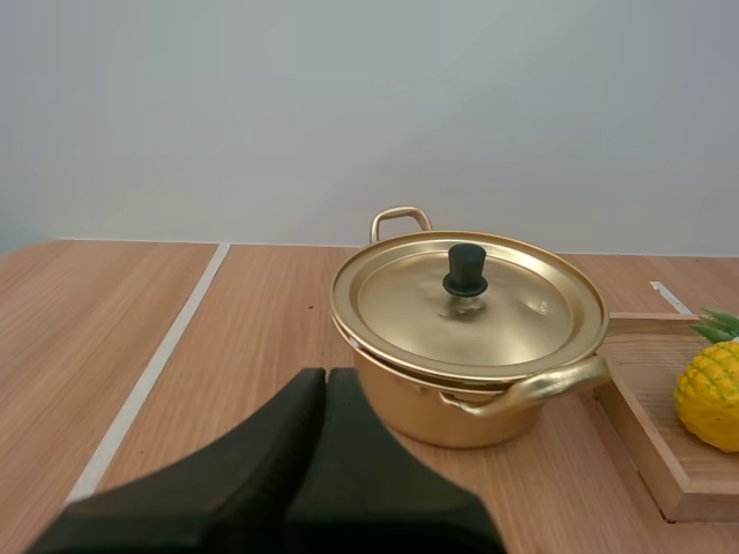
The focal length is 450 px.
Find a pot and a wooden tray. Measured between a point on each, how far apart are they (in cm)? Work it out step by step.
Pot: at (470, 328), depth ≈ 25.7 cm
Wooden tray: at (691, 478), depth ≈ 25.3 cm
Gap across the image ≈ 15.2 cm
Depth gap = 25.7 - 25.3 = 0.4 cm
Total distance = √(gap across the image² + depth gap²) = √(15.2² + 0.4²) = 15.2 cm
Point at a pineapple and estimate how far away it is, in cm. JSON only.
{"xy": [707, 392], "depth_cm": 25.3}
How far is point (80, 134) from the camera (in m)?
0.43
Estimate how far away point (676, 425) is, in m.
0.28
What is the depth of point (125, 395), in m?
0.30
